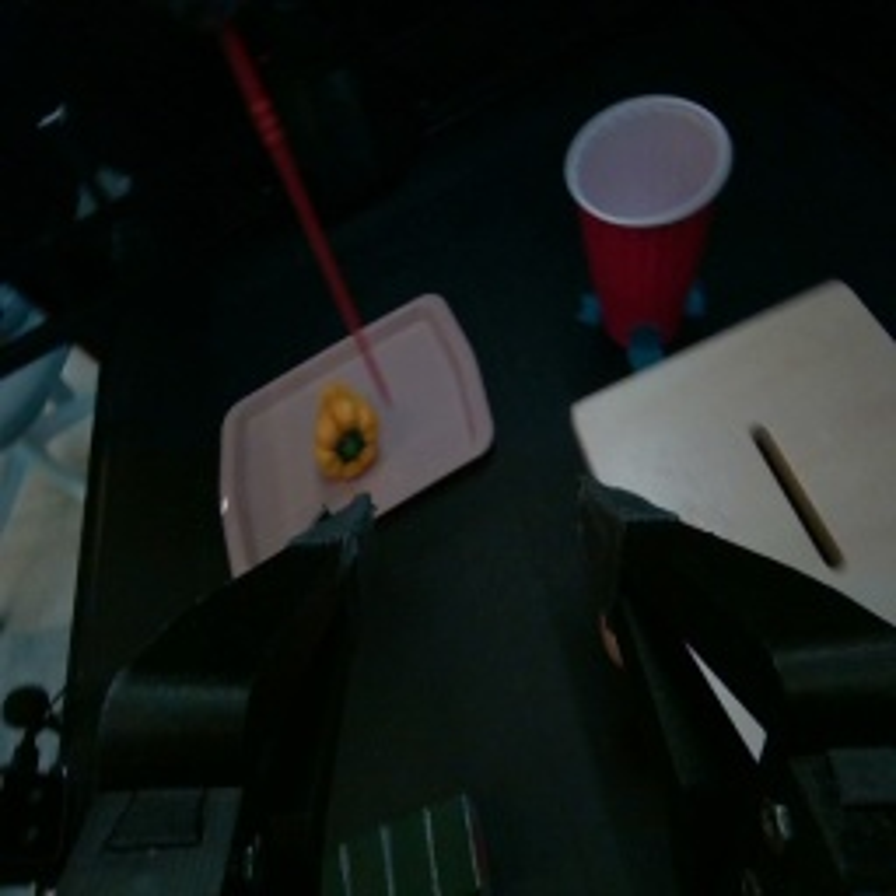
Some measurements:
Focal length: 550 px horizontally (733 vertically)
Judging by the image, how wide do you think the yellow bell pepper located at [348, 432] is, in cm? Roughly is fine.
I'd estimate 4 cm.
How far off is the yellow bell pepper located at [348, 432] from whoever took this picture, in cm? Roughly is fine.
About 42 cm from the camera.
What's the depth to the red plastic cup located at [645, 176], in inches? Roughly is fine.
The depth is 16 in.
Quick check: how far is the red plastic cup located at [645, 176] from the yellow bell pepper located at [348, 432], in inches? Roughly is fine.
I get 11 in.
